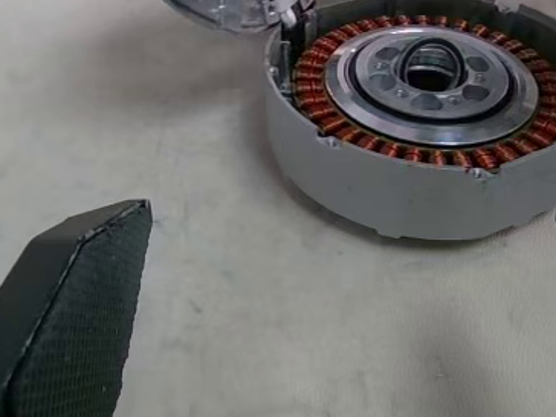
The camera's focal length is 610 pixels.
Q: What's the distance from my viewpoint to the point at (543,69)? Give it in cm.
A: 16.9 cm
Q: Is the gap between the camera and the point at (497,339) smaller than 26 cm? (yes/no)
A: yes
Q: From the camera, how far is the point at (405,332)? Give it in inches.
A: 5.3 in
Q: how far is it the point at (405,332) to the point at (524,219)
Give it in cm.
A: 4.3 cm
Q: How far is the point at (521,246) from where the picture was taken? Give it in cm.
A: 15.0 cm
